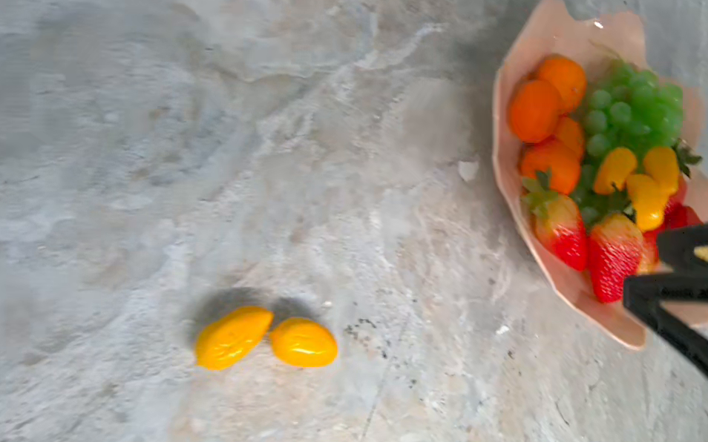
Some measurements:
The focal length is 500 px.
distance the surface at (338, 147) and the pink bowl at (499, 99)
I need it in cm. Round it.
around 11 cm
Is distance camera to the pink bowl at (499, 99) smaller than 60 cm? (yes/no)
yes
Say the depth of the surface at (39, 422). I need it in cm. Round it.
around 25 cm
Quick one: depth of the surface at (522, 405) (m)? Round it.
around 0.35 m
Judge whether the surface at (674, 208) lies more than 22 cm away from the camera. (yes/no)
yes
